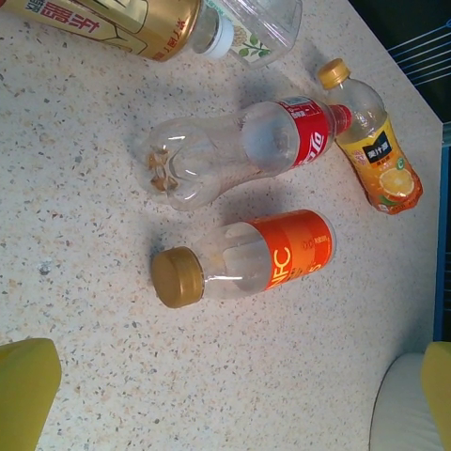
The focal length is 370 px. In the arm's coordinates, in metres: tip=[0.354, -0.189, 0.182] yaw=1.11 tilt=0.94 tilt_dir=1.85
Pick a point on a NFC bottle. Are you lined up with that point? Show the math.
NFC bottle: at (243, 258)
Going straight down, the gripper lands at: (35, 303)
Error right in the image ≈ 0.120 m
Error up in the image ≈ 0.027 m
Image right, in the arm's axes = (cos(yaw), sin(yaw)) = (cos(1.11), sin(1.11)) = (0.445, 0.896)
Image up, in the arm's axes = (-sin(yaw), cos(yaw)) = (-0.896, 0.445)
Move = error right × image right + error up × image up = 0.120 × (0.445, 0.896) + 0.027 × (-0.896, 0.445) = (0.029, 0.120) m
New position = tip + move = (0.354, -0.189) + (0.029, 0.120) = (0.383, -0.069) m
Length of the move = √(0.029² + 0.120²) = 0.123 m
Lined up (within 0.02 m)? 0.123 ≥ 0.02, so no
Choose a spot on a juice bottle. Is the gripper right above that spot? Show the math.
Juice bottle: at (391, 183)
Going straight down, the gripper lands at: (35, 303)
Error right in the image ≈ 0.368 m
Error up in the image ≈ 0.120 m
Image right, in the arm's axes = (cos(yaw), sin(yaw)) = (cos(1.11), sin(1.11)) = (0.445, 0.896)
Image up, in the arm's axes = (-sin(yaw), cos(yaw)) = (-0.896, 0.445)
Move = error right × image right + error up × image up = 0.368 × (0.445, 0.896) + 0.120 × (-0.896, 0.445) = (0.056, 0.383) m
New position = tip + move = (0.354, -0.189) + (0.056, 0.383) = (0.410, 0.194) m
Length of the move = √(0.056² + 0.383²) = 0.387 m
Lined up (within 0.02 m)? 0.387 ≥ 0.02, so no
